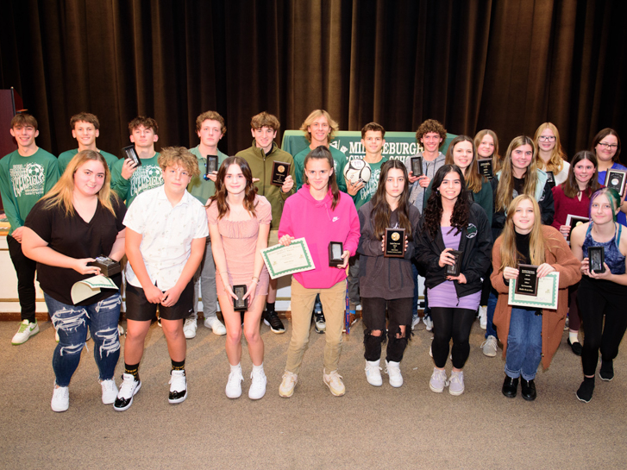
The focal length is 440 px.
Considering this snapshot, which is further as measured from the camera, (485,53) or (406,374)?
(485,53)

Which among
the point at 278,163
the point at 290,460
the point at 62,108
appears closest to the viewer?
the point at 290,460

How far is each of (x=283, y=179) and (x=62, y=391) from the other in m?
2.00

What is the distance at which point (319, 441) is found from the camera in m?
2.45

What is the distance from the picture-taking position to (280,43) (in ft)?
20.2

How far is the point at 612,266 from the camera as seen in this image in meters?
2.73

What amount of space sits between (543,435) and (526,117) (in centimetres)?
560

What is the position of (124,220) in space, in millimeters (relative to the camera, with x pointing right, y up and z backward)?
(-1041, 81, -2442)

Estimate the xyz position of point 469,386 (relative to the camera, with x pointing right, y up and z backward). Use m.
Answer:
(1.05, -1.02, -2.99)

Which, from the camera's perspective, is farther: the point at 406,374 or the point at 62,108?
the point at 62,108

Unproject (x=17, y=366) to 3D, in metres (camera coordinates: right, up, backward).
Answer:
(-2.12, -0.94, -3.18)

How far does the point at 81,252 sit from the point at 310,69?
4681 millimetres

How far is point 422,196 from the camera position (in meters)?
3.47

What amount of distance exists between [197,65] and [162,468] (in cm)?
523

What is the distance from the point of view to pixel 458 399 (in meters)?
2.85

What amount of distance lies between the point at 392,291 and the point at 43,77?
5618 millimetres

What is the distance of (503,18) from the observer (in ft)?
21.1

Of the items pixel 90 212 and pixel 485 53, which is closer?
pixel 90 212

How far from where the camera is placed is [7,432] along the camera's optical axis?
8.11 feet

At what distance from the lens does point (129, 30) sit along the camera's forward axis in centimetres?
588

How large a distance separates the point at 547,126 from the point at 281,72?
3800 millimetres

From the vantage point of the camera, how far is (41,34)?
5771 millimetres

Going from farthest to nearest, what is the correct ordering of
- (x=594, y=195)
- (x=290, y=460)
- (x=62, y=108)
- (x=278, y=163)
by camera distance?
1. (x=62, y=108)
2. (x=278, y=163)
3. (x=594, y=195)
4. (x=290, y=460)
